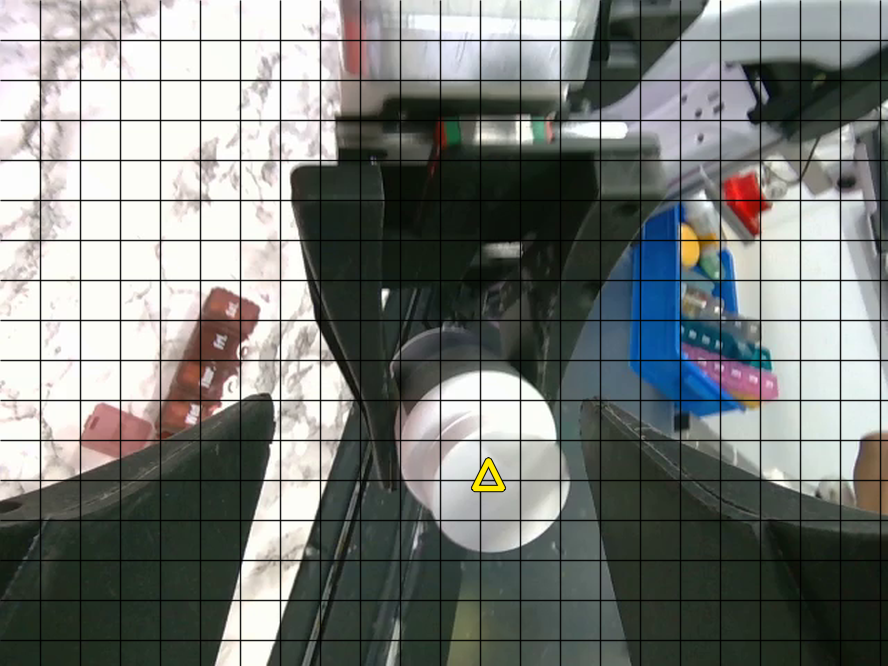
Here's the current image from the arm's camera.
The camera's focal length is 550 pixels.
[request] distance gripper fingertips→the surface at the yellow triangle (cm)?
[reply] 2.4
